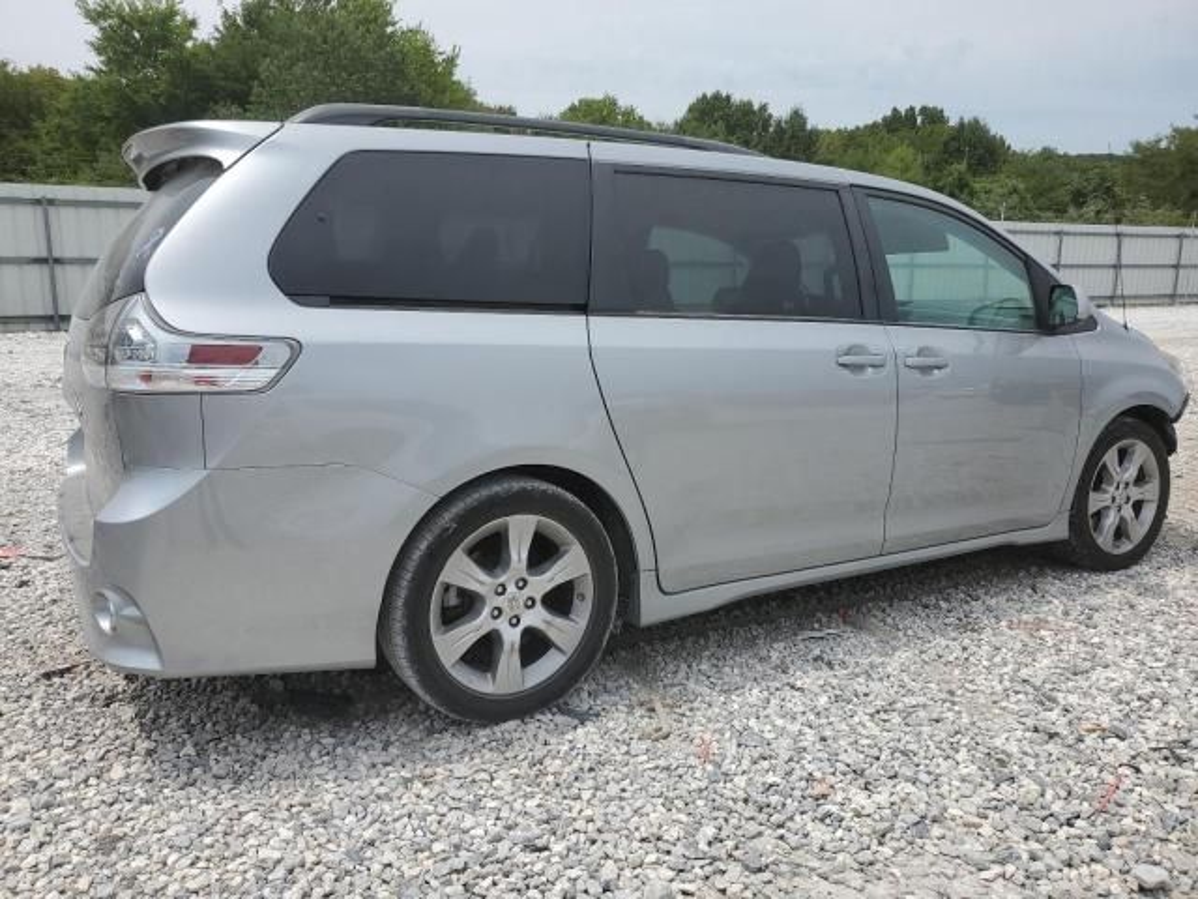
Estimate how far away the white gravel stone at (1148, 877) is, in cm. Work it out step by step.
Endpoints: (1131, 876), (1169, 876)
Physical size: about 9.0 cm
Size in the image = 1169 - 1131 = 38 px
Focal length: about 990 px
Distance from the camera = focal length * physical size / size in the image = 990 * 9.0 / 38 = 234.5 cm
